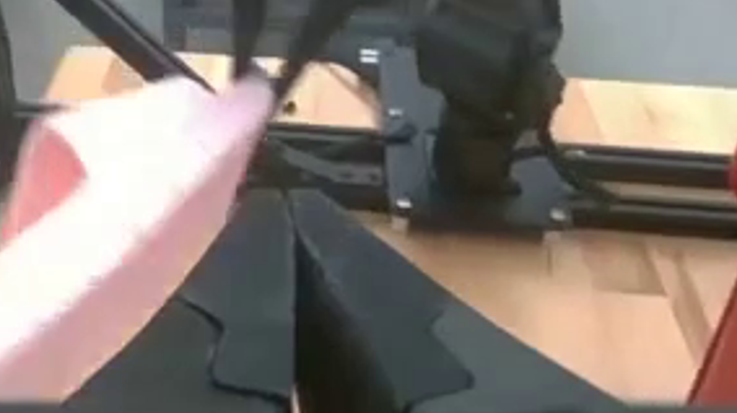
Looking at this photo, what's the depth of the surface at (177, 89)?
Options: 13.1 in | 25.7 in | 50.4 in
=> 13.1 in
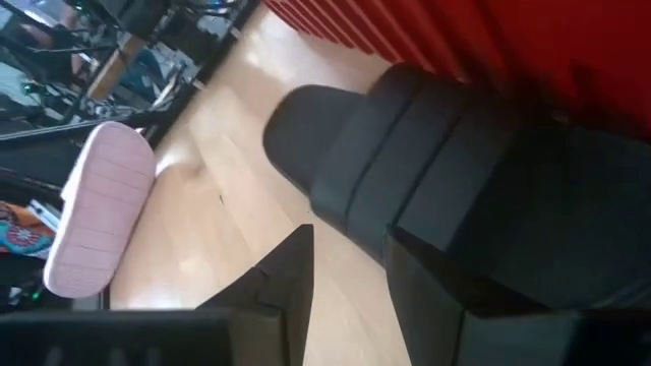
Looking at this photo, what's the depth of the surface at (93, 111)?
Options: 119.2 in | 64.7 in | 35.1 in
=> 64.7 in
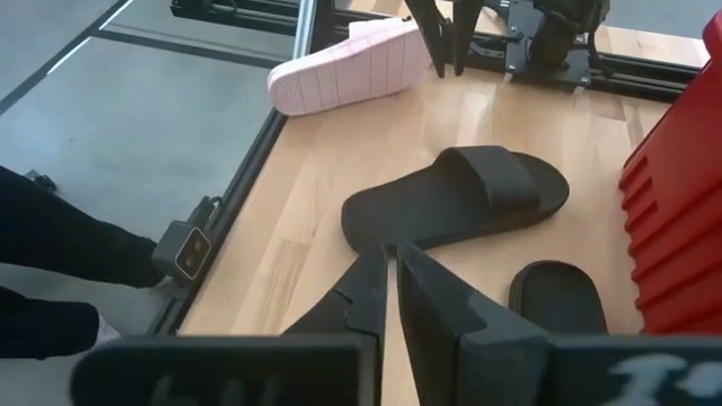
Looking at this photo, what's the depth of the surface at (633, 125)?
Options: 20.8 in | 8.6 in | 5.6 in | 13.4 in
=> 20.8 in
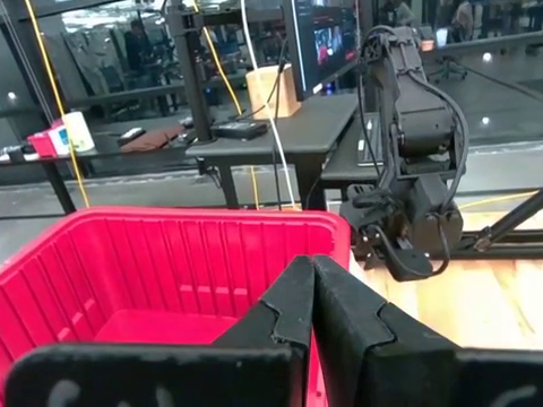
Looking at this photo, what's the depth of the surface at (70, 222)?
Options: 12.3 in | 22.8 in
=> 22.8 in
